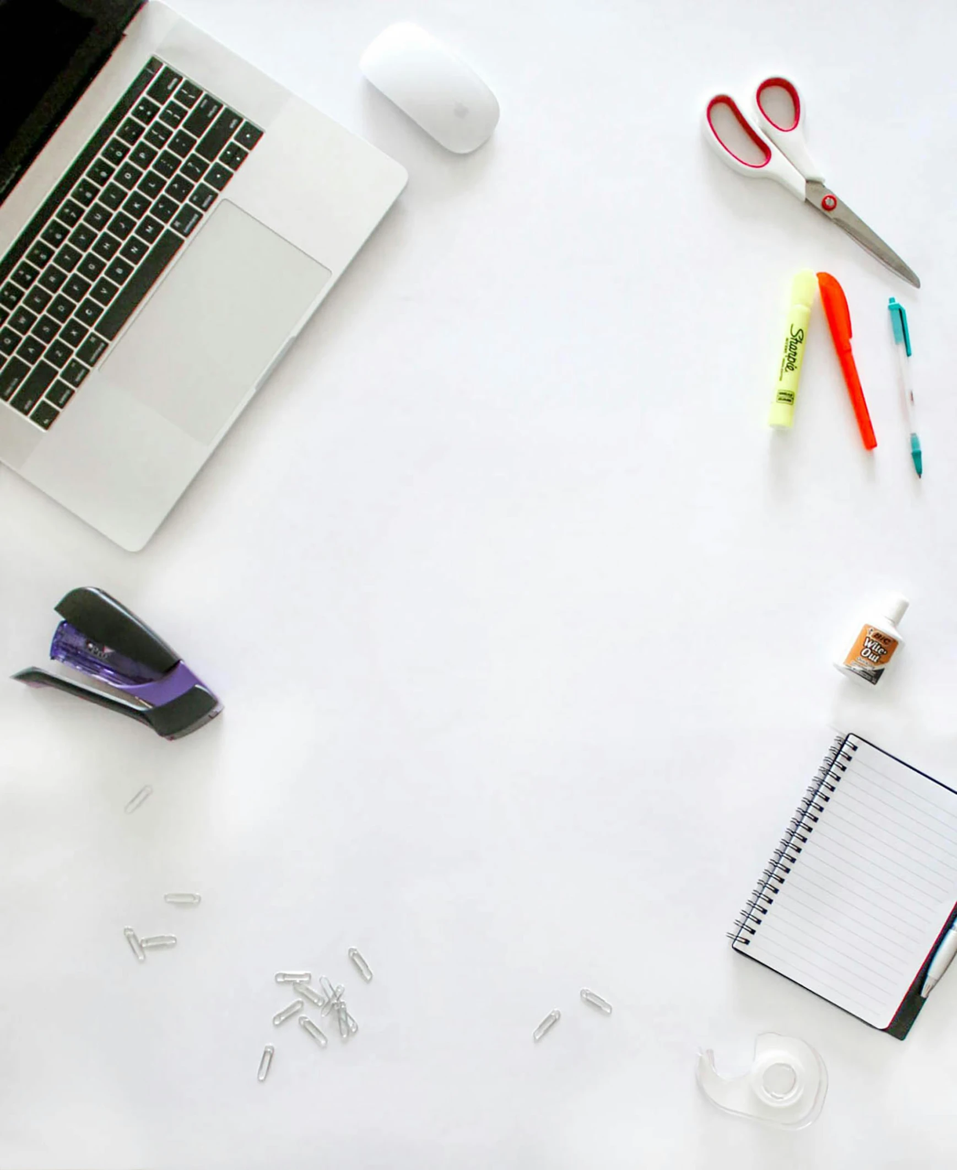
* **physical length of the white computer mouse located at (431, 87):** 11 cm
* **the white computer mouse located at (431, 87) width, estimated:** 6 cm
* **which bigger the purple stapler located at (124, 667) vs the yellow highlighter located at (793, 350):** the purple stapler
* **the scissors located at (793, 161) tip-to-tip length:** 21 cm
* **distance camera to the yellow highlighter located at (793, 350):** 104 cm
